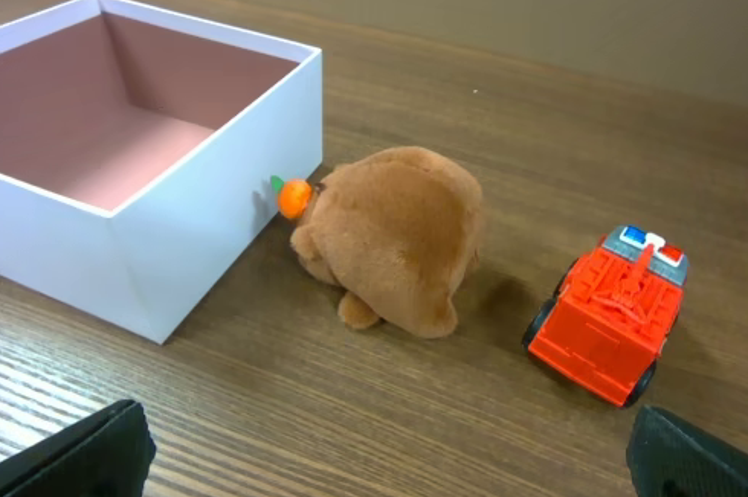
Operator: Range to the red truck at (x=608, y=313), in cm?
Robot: Roughly 21.7 centimetres.
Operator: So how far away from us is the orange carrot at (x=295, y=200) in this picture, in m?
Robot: Roughly 0.286 metres.
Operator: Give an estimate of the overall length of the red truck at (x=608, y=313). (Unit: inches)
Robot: Roughly 3.3 inches.
